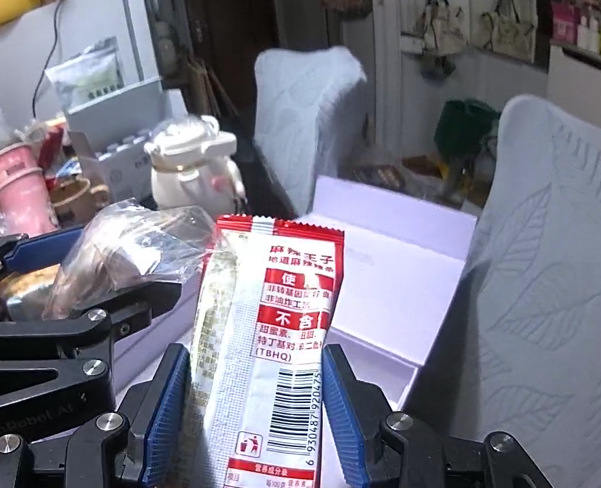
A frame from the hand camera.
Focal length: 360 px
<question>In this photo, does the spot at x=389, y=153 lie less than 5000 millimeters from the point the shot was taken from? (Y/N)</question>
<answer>Y</answer>
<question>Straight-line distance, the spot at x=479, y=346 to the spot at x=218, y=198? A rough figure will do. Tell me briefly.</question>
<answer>Approximately 379 millimeters.</answer>
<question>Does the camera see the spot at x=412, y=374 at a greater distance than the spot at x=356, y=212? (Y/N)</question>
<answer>N</answer>
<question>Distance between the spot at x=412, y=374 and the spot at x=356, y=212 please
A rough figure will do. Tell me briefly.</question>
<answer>About 266 millimeters apart.</answer>
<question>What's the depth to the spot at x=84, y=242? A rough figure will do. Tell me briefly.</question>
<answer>The spot at x=84, y=242 sits about 139 millimeters away.</answer>
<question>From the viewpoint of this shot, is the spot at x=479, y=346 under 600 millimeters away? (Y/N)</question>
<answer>Y</answer>
